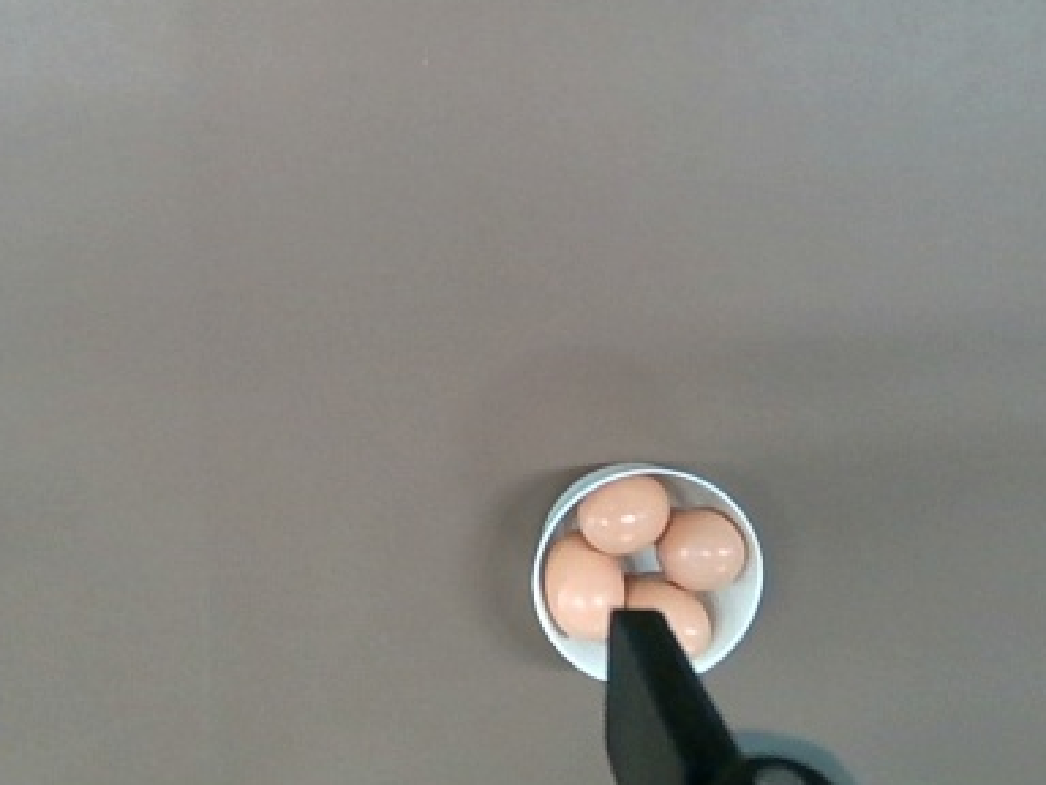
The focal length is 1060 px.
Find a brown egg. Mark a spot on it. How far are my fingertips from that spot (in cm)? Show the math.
Where the fingertips would meet: at (307, 630), depth ≈ 16.4 cm
Brown egg: at (701, 549), depth ≈ 53.2 cm
Forward = object depth − fingertip depth = 53.2 − 16.4 = 36.8 cm
Right of the fingertips ≈ 17.5 cm
Down from the fingertips ≈ 9.3 cm
Distance = √(forward² + right² + down²) = √(36.8² + 17.5² + 9.3²) = 41.8 cm
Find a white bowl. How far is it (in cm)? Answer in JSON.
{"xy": [736, 603], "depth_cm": 54.1}
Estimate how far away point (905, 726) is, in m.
0.59
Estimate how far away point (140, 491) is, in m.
0.58
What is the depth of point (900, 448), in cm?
57.2
